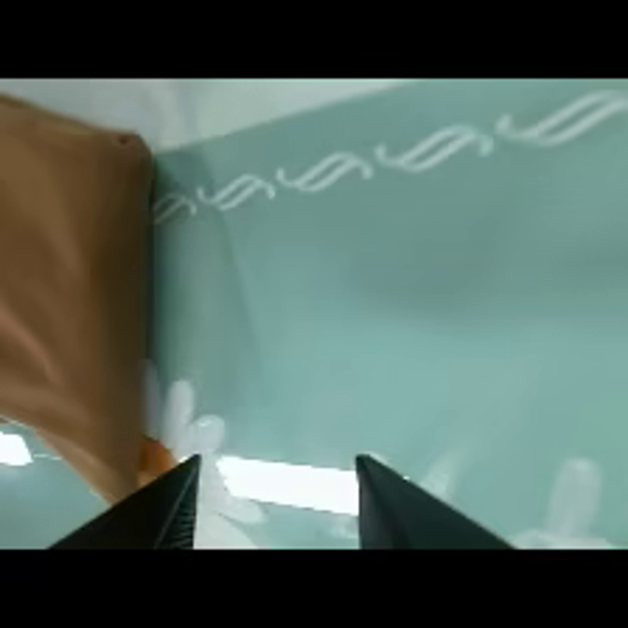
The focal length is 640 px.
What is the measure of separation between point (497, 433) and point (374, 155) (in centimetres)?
9.2

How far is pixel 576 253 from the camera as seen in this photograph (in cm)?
16.6

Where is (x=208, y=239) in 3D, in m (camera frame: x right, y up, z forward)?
(-0.024, 0.041, 0.238)

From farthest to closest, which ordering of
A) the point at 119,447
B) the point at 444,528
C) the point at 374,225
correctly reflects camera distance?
the point at 119,447
the point at 374,225
the point at 444,528

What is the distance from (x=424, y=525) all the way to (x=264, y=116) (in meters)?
0.135

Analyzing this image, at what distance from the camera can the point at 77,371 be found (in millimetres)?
263

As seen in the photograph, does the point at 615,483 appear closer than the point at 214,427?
Yes

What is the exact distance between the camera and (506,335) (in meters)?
0.185

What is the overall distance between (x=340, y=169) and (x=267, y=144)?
0.090 ft

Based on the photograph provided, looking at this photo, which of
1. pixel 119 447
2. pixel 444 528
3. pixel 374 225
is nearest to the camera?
pixel 444 528

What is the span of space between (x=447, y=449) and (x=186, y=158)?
13.6cm

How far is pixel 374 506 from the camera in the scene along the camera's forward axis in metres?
0.172

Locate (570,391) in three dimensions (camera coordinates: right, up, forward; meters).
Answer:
(0.083, -0.012, 0.180)

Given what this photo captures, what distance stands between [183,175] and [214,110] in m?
0.027

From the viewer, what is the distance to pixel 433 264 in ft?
0.625

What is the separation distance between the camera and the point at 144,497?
15.7cm

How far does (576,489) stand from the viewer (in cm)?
19.0

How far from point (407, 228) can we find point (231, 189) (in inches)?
2.61

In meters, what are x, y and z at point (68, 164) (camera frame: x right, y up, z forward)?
(-0.074, 0.067, 0.232)

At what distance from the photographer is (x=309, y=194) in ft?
0.677

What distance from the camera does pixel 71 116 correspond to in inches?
9.95

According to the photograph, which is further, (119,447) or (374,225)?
(119,447)
